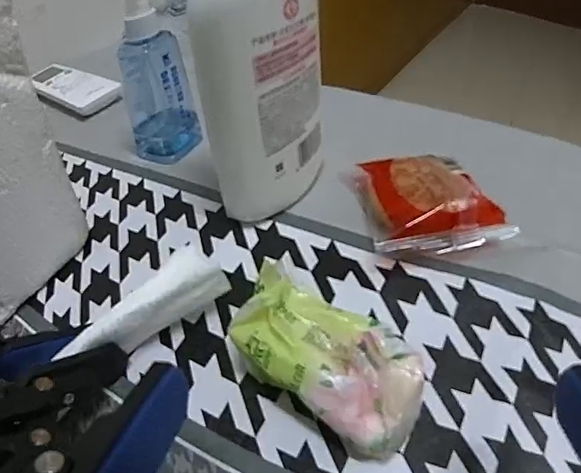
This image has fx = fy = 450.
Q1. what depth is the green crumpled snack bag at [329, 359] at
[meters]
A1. 0.148 meters

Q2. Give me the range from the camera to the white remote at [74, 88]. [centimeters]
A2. 41.6 centimeters

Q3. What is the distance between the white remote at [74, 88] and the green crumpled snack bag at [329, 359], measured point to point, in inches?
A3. 16.2 inches

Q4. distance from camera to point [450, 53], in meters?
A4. 2.274 meters

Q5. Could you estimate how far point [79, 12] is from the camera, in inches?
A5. 45.1 inches

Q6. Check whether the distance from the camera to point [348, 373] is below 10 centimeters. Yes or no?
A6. no

